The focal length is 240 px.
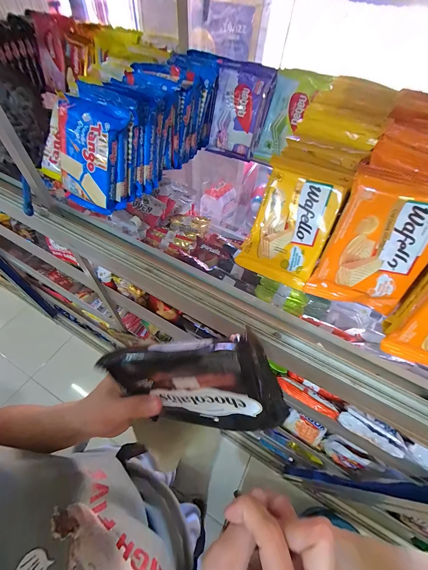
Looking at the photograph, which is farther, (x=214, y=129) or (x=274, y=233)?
(x=214, y=129)

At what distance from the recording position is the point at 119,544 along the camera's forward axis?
0.231 m

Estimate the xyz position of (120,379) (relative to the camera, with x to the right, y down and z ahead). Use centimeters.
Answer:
(-8.0, 8.0, 20.5)

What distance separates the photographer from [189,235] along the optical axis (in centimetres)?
62.4

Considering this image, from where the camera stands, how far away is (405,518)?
0.726 m

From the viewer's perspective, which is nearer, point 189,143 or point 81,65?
point 189,143

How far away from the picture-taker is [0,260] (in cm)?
116.9

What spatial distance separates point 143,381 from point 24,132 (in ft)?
1.603

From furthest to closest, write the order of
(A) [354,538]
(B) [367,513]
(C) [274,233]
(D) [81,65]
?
(B) [367,513] > (D) [81,65] > (A) [354,538] > (C) [274,233]

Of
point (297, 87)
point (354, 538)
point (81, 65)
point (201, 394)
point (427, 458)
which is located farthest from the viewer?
point (81, 65)

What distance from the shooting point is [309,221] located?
0.285 m

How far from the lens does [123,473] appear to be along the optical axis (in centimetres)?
31.1

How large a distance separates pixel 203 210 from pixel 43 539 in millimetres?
711

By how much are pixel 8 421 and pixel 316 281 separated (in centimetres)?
41.7

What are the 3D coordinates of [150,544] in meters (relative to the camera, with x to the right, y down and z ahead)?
(-0.068, 0.276, 0.257)

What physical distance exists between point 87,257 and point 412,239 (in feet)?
1.341

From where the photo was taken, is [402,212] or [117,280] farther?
[117,280]

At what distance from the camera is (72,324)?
1.423 m

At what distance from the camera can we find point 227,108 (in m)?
0.450

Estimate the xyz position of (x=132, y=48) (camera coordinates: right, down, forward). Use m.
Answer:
(-0.160, -0.464, 0.472)

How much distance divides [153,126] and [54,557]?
0.474m

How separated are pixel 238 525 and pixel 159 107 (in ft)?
1.544

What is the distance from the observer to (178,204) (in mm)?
651
